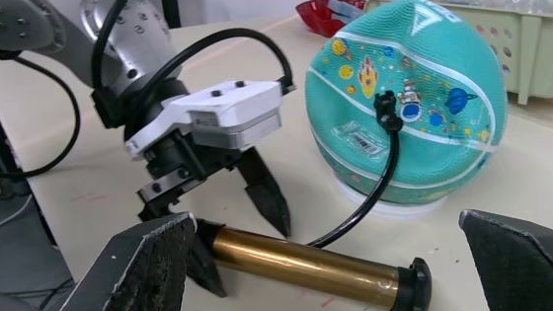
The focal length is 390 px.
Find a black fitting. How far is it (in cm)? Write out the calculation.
Location: (411, 306)
Opposite edges: (398, 291), (430, 296)
Size in pixels = √((430 - 398)² + (296 - 291)²) = 32 px
Actual size ≈ 2.1 cm
Depth = focal length · actual size / size in pixels = 390 · 2.1 / 32 = 25.6 cm
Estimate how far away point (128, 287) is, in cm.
6.5
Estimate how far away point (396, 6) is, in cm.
30.6
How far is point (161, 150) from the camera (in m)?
0.242
